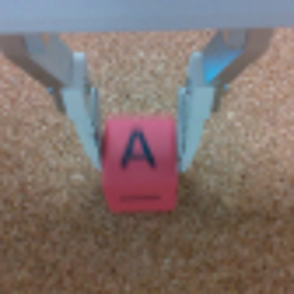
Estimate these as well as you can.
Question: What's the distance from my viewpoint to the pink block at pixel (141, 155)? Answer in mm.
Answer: Approx. 176mm

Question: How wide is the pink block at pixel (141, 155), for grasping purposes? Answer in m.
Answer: Approx. 0.035m

